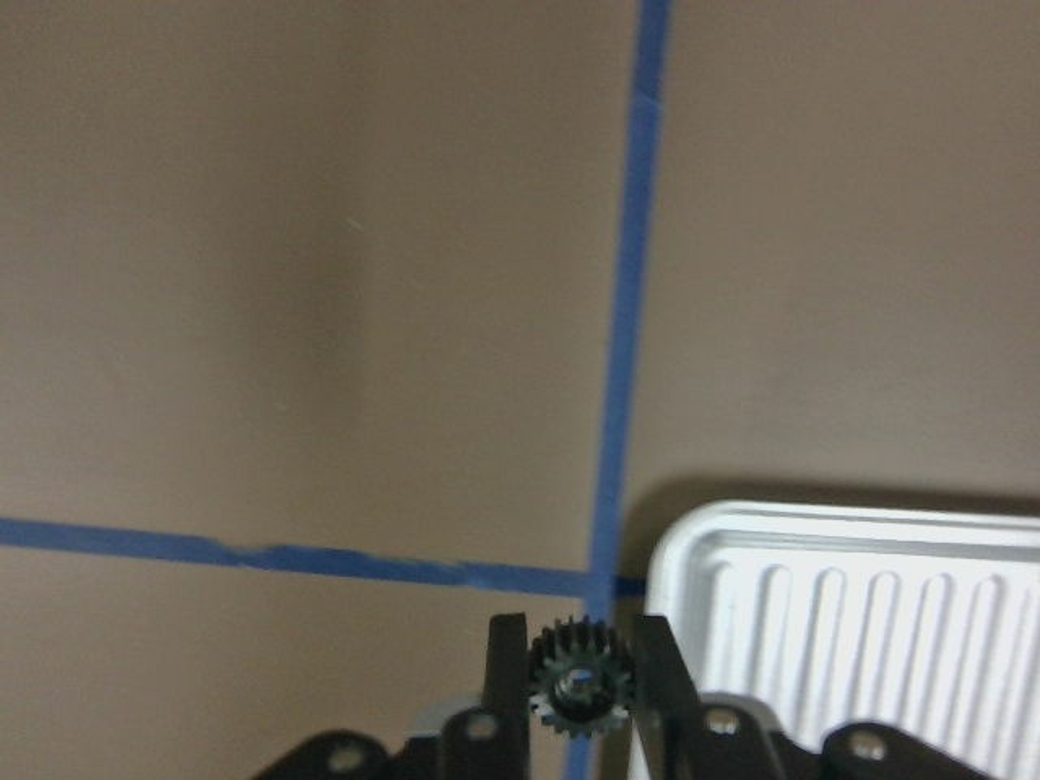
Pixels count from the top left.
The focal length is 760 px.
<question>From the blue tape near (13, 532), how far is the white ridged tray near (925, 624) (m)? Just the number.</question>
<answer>0.329</answer>
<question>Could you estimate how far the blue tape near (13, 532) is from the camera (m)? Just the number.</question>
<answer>0.267</answer>
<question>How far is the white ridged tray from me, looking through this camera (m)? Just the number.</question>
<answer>0.273</answer>
